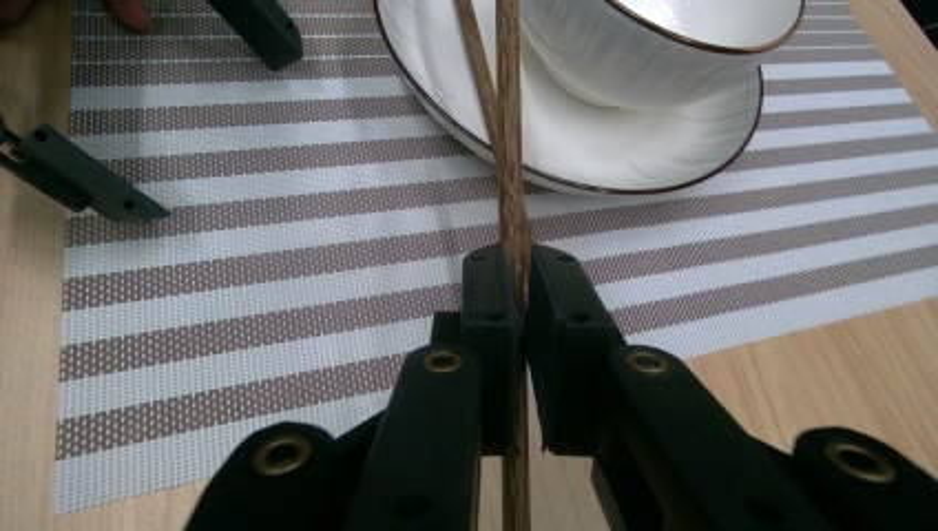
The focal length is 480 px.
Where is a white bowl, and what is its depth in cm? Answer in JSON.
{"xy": [653, 45], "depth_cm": 15.7}
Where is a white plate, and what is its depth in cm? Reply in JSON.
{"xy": [620, 160], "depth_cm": 21.5}
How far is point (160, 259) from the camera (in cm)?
16.4
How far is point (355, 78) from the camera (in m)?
0.211
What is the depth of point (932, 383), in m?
0.216
